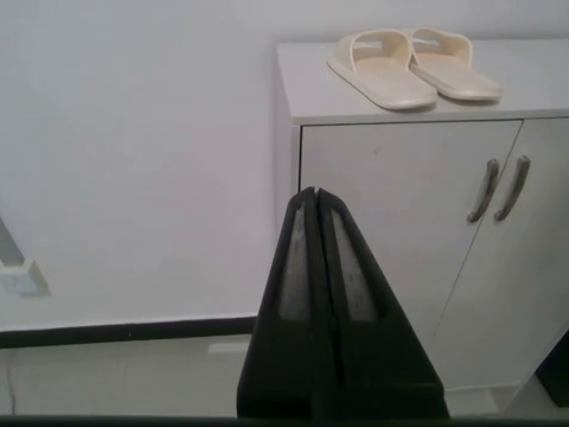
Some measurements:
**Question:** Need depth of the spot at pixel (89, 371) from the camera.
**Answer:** 34.9 in or so.

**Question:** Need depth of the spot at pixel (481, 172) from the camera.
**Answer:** 17.0 in or so.

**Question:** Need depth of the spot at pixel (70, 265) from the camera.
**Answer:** 30.8 in or so.

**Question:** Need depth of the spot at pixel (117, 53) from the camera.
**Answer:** 22.0 in or so.

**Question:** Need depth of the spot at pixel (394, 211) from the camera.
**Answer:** 17.7 in or so.

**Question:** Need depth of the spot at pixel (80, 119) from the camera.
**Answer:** 23.9 in or so.

